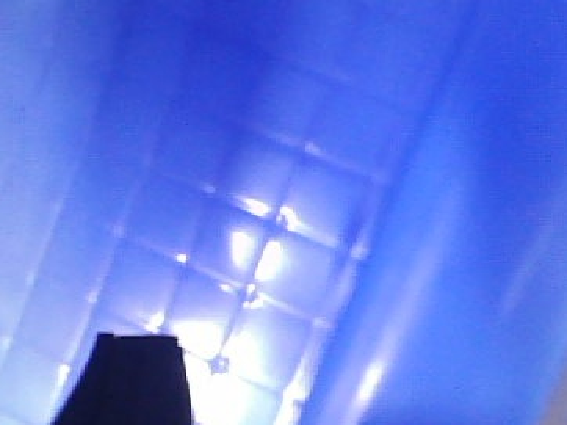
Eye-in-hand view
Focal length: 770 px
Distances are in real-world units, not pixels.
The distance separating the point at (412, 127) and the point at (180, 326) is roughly 9.3 cm.
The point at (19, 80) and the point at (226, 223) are 7.9 cm apart.
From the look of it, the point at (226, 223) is 23.7 cm from the camera.
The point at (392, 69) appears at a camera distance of 22.7 cm.
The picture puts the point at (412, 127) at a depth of 22.7 cm.
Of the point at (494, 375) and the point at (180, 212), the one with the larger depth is the point at (180, 212).
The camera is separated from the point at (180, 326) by 24.2 cm.
